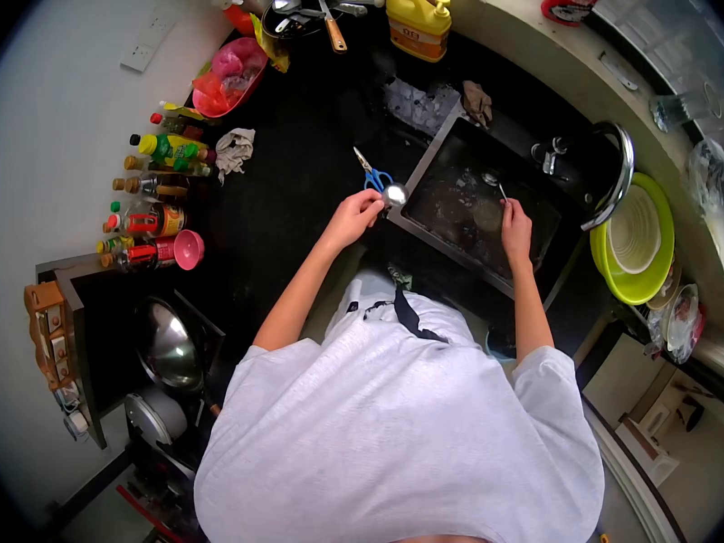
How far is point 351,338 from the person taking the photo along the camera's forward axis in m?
0.311

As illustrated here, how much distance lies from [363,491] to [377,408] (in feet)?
0.308

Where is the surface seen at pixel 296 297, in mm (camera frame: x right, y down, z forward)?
(-104, 42, 434)

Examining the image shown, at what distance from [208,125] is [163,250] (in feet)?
1.316

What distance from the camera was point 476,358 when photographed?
1.237ft

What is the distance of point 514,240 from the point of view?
0.511m

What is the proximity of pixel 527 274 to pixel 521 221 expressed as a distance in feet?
0.389

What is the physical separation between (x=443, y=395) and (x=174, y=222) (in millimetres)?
819

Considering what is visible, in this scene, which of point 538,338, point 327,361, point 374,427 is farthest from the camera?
point 538,338

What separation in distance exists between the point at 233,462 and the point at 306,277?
30.3cm

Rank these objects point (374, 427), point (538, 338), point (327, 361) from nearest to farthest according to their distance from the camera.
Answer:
point (374, 427), point (327, 361), point (538, 338)

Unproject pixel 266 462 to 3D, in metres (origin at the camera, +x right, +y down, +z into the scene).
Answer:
(-0.082, 0.159, 0.184)

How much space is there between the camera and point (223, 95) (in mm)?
558

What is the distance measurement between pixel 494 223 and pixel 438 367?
0.590 m

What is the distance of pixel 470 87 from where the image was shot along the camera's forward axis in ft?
1.727

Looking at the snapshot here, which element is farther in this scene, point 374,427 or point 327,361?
point 327,361

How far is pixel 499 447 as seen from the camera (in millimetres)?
213

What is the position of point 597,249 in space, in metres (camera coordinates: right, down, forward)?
(0.587, -0.054, 0.511)

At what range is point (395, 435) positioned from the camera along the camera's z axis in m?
0.221

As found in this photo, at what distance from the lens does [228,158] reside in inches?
27.59

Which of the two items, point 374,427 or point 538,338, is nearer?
point 374,427

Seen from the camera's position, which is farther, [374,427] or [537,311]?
[537,311]

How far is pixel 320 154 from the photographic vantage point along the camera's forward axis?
0.700m
